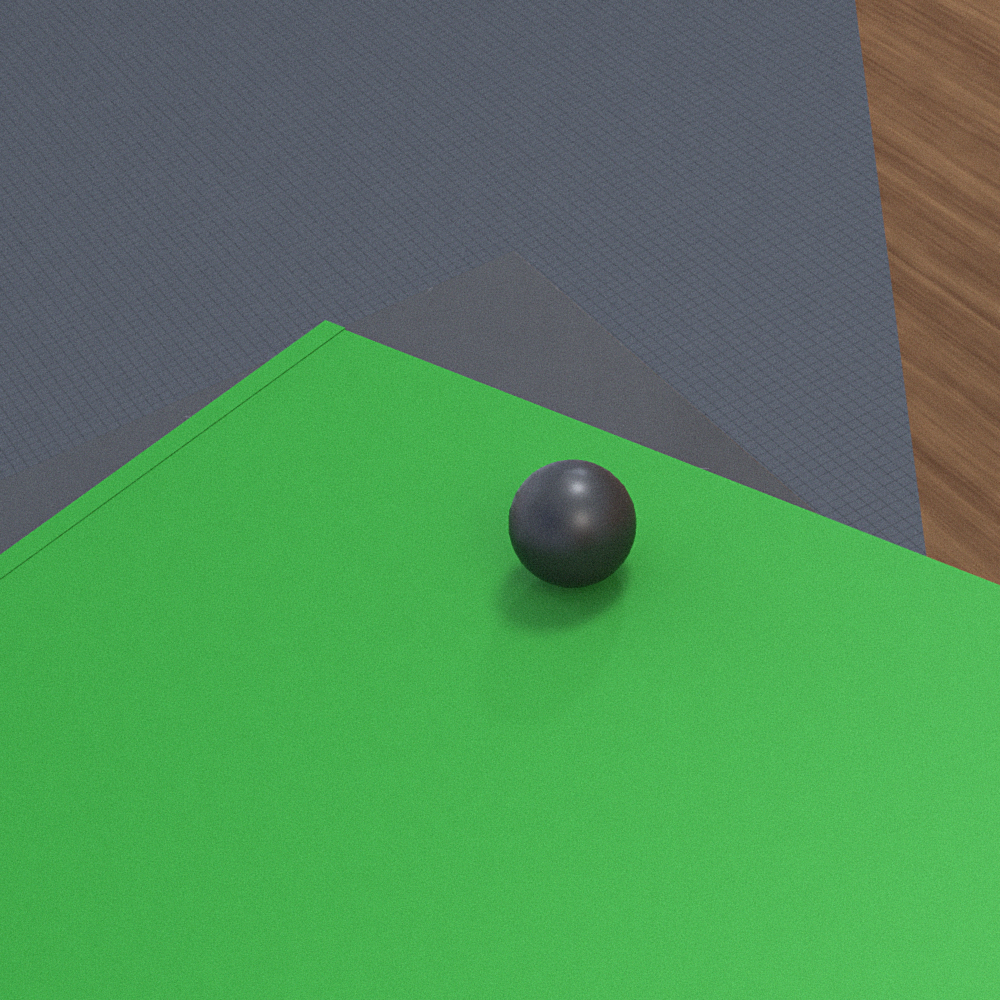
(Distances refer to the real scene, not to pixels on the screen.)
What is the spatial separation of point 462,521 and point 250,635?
3.16 inches

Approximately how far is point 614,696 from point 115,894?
15.6cm

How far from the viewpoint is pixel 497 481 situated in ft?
2.913

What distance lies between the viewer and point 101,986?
738 mm

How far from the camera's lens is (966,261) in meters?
1.499

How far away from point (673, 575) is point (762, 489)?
411 millimetres

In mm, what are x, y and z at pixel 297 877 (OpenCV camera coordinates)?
(-57, 107, 757)

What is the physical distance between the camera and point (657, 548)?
2.766ft

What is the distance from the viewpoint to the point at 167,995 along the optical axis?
2.396 ft

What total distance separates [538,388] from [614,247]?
5.583ft

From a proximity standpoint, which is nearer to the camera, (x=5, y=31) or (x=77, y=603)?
(x=77, y=603)

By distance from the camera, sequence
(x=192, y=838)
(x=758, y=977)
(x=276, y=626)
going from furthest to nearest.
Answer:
(x=276, y=626) → (x=192, y=838) → (x=758, y=977)

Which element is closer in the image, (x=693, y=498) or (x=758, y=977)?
(x=758, y=977)

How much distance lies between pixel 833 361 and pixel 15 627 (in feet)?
6.428

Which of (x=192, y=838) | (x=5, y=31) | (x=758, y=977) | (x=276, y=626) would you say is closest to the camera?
(x=758, y=977)

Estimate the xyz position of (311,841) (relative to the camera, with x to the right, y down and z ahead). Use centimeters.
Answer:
(-5.4, 9.8, 76.8)

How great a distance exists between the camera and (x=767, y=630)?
0.802 meters

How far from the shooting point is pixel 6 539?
132.3 cm

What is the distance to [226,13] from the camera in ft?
12.126

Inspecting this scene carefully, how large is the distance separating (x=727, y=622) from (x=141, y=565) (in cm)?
20.6

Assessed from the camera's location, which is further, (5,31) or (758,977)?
(5,31)

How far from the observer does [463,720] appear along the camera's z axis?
796mm

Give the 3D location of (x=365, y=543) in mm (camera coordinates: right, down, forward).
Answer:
(-44, 14, 875)
